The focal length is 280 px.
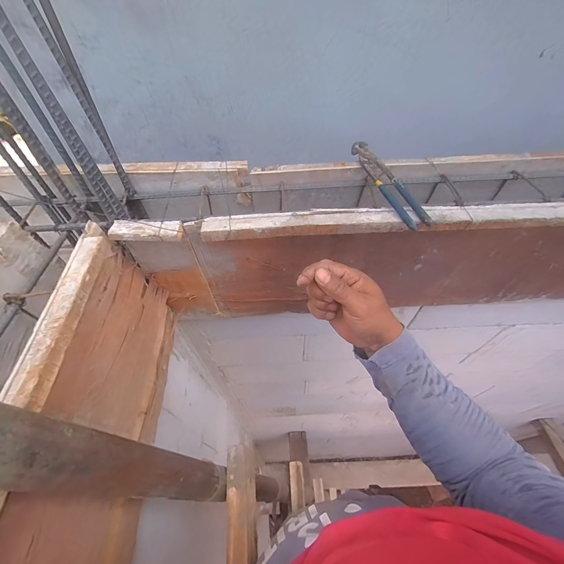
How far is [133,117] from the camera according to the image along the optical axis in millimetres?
1094

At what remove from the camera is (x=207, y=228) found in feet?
1.431

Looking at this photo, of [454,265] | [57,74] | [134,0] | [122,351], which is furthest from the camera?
[57,74]

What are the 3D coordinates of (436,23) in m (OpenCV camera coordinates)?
(0.528, -0.885, 0.955)

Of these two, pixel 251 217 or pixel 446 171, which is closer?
pixel 251 217

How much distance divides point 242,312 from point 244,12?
95.7cm

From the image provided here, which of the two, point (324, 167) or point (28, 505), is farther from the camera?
point (324, 167)

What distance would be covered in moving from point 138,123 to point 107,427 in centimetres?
114.6

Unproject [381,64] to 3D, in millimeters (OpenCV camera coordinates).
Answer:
(379, -830, 1067)

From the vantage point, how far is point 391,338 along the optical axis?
0.351 metres

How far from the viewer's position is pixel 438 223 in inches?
17.23

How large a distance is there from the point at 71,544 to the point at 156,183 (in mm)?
544

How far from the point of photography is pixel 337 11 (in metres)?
0.867

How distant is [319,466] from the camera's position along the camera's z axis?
74.07 inches

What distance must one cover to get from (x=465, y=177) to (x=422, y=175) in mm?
87

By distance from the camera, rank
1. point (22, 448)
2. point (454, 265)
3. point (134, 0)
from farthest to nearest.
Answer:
point (134, 0) → point (454, 265) → point (22, 448)

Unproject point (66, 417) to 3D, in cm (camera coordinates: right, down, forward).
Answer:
(-25.9, 16.3, 33.6)

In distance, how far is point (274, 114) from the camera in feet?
3.616

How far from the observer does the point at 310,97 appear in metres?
1.061

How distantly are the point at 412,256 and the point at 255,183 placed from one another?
1.123 ft

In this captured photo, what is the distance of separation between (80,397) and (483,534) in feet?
1.438

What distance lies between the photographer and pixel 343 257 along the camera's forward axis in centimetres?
54.8

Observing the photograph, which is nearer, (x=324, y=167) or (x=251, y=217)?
(x=251, y=217)
